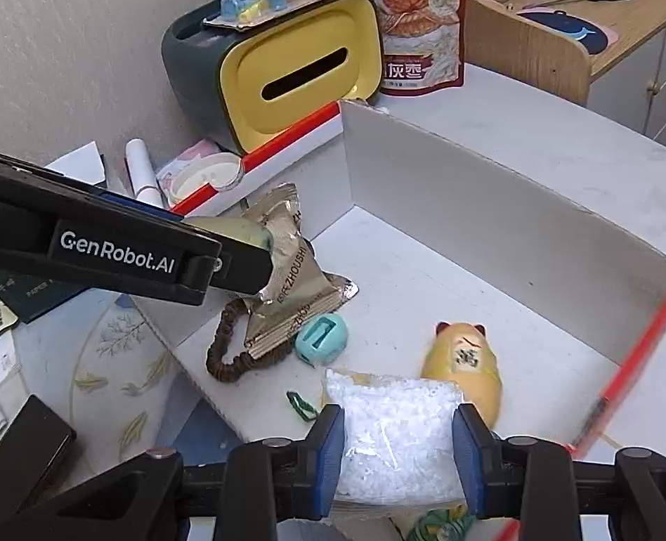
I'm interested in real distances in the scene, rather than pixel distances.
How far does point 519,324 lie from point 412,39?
1.114ft

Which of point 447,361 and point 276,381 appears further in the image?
point 276,381

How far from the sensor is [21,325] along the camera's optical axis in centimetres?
45.6

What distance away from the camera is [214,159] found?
0.519 meters

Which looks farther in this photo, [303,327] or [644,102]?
[644,102]

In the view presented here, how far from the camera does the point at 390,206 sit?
429 mm

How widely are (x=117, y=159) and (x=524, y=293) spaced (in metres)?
0.489

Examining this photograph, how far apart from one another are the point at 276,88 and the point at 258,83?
0.024 meters

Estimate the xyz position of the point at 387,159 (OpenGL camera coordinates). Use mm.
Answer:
(40, 85, -393)

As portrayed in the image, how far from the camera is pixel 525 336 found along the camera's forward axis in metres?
0.352

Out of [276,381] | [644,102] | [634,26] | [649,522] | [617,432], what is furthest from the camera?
[644,102]

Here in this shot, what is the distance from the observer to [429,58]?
0.545 metres

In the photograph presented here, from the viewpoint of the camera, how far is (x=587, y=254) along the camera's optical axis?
11.39 inches

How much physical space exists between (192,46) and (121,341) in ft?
0.892

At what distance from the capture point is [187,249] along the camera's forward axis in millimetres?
137

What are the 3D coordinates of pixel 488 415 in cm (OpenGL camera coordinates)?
(8.7, -8.3, -28.2)

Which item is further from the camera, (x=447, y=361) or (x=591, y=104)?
(x=591, y=104)

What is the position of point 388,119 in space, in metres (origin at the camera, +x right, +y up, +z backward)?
(0.038, 0.108, -0.366)

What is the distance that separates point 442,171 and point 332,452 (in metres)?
0.274

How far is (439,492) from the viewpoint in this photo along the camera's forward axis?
0.409 feet

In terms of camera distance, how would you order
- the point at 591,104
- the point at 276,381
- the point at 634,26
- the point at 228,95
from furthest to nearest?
the point at 634,26 → the point at 591,104 → the point at 228,95 → the point at 276,381

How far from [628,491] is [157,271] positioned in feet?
0.386

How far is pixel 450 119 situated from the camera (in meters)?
0.540
